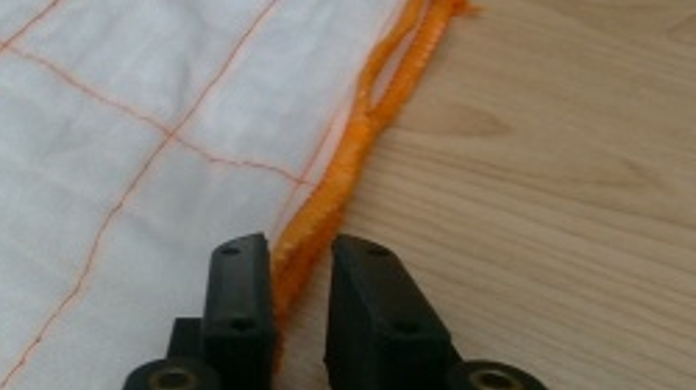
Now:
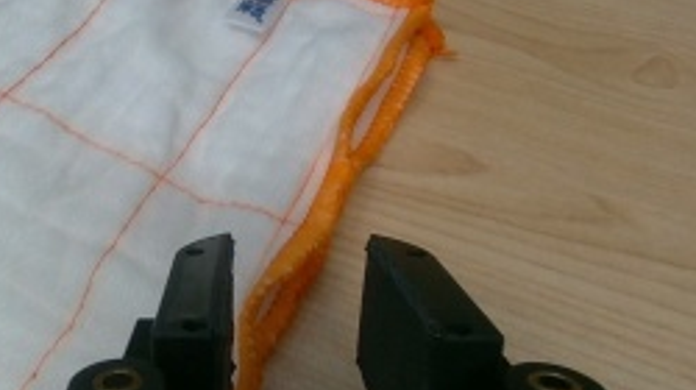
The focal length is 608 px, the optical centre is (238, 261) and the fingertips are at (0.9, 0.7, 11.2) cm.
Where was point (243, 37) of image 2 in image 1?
out of view
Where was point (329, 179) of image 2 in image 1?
[347, 139]
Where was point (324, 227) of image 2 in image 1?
[343, 188]
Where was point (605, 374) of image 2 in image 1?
[633, 346]
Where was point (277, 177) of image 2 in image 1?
[293, 136]
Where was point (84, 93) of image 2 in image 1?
[89, 44]
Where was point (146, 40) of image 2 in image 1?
out of view
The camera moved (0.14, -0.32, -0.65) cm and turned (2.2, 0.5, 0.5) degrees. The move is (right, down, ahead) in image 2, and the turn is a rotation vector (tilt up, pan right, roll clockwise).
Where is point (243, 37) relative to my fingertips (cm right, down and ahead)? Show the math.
Same point in image 1: out of view, so can't triangulate
Estimated depth ≈ 17.8 cm
Right of the camera = (x − centre x) × depth ÷ focal length = (243 − 238) × 17.8 ÷ 608 = 0.1 cm
Down from the camera = (y − centre y) × depth ÷ focal length = (37 − 261) × 17.8 ÷ 608 = -6.6 cm
From the fingertips = (right, down, depth) − fingertips = (0.1, -6.6, 17.8) − (0.9, 0.7, 11.2) = (-0.8, -7.3, 6.6) cm
Would closing now pinch that exact spot? no
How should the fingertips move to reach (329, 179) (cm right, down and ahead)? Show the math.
Same point in image 1: (347, 139)
Lens distortion: small
Corrected for the turn = (347, 139) rotated by (-2.2, -0.5, -0.5) degrees = (340, 162)
Parallax in y = 162 − 179 = -17 px
Pixels from centre = 162 − 261 = -99 px
Depth = (focal length × move down − pixels from centre × move ahead) ÷ parallax = (608 × (-0.32) − (-99) × (-0.65)) ÷ (-17) = (-194.56 − 64.35) ÷ (-17) = -258.91 ÷ (-17) = 15.2 cm
Right of the camera = (x − centre x) × depth ÷ focal length = (329 − 238) × 15.2 ÷ 608 = 2.3 cm
Down from the camera = (y − centre y) × depth ÷ focal length = (179 − 261) × 15.2 ÷ 608 = -2.0 cm
From the fingertips = (right, down, depth) − fingertips = (2.3, -2.0, 15.2) − (0.9, 0.7, 11.2) = (1.4, -2.7, 4.0) cm
Would closing now pinch that exact spot? no
